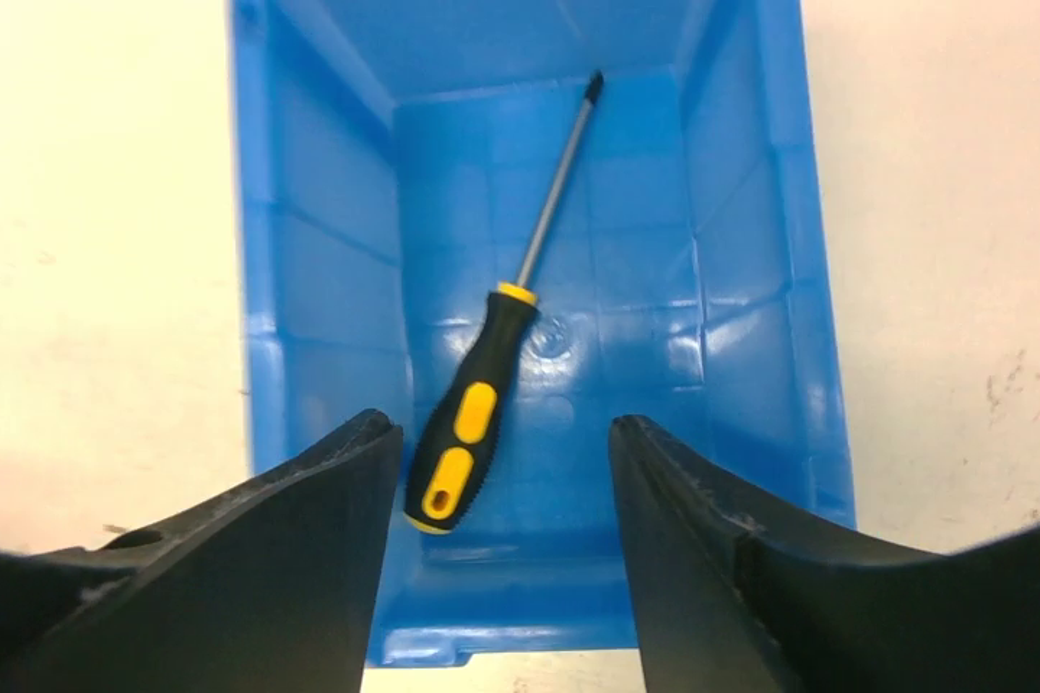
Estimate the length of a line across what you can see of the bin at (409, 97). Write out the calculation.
True size: about 14.8 cm
Edge pixels: (247, 337), (829, 309)
Size in the image = sqrt((829 - 247)^2 + (337 - 309)^2) = 583 px
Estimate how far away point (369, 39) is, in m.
0.221
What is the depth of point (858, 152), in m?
0.254
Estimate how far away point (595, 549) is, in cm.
25.9
